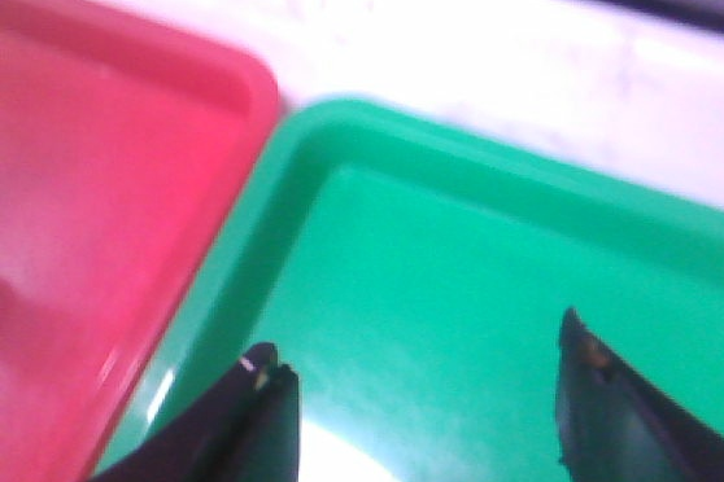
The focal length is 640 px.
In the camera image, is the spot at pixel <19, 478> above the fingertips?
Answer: No
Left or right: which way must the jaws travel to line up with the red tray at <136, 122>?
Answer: Left
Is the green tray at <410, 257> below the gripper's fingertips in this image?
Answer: No
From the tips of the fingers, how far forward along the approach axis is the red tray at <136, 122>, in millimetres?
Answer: 247 millimetres
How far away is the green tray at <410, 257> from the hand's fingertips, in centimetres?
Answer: 19.1 centimetres
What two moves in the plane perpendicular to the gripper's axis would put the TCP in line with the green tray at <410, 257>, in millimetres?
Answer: Left: 5 millimetres / down: 58 millimetres
